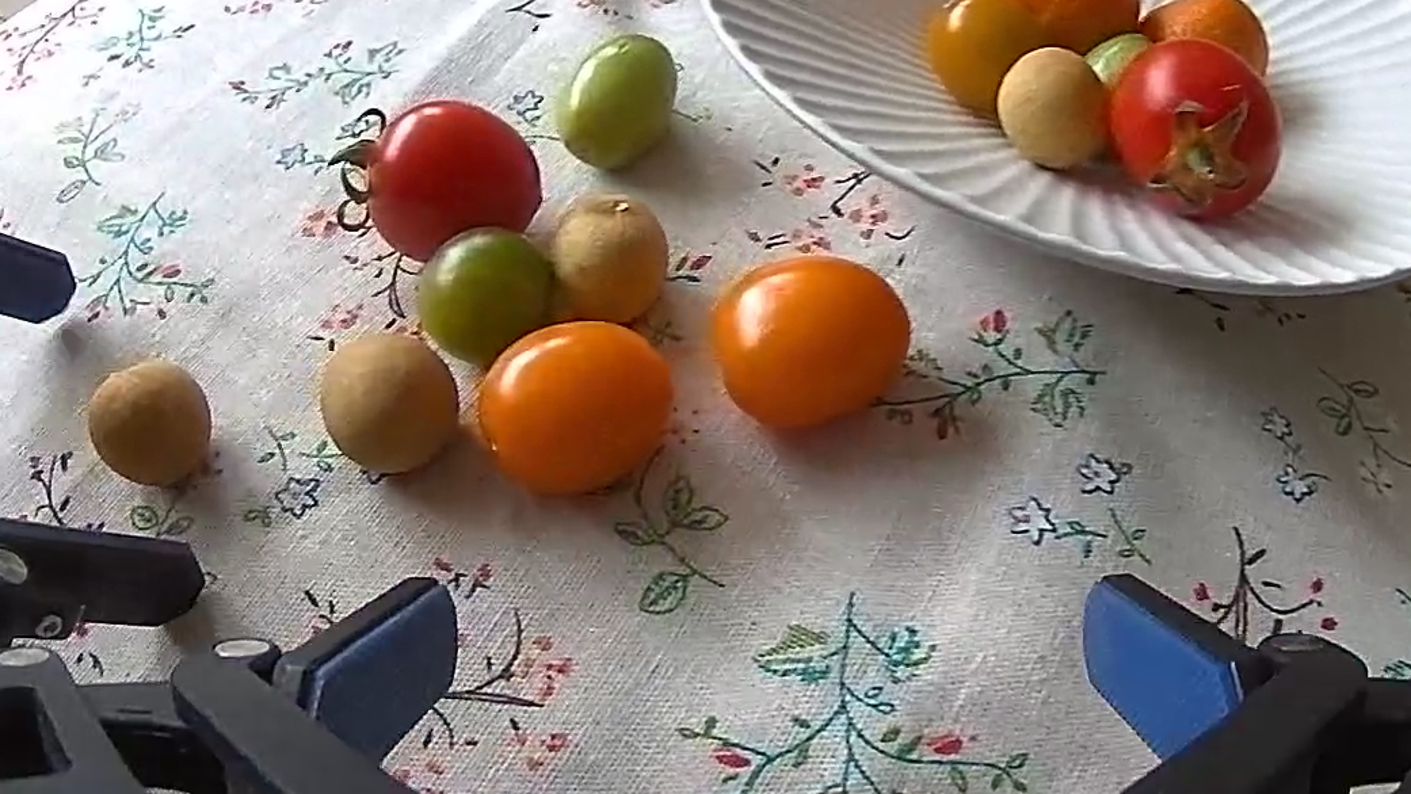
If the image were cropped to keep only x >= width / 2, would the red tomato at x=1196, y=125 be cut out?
no
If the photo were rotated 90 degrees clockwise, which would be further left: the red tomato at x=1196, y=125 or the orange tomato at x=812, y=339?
the orange tomato
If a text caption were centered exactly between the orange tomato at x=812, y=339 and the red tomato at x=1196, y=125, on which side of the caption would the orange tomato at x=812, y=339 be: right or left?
left
